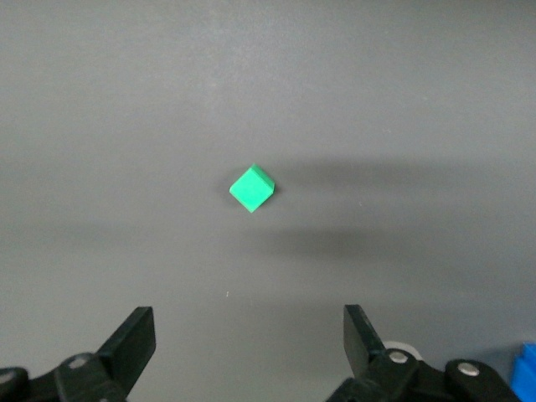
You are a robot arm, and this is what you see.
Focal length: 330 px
Query: If the jaws kept going straight ahead, would they pass within 4cm of the green cube?
Result: no
Query: How far in the gripper's pointing direction does the green cube lie beyond the fingertips? (Unit: centimetres)
Result: Around 19.4cm forward.
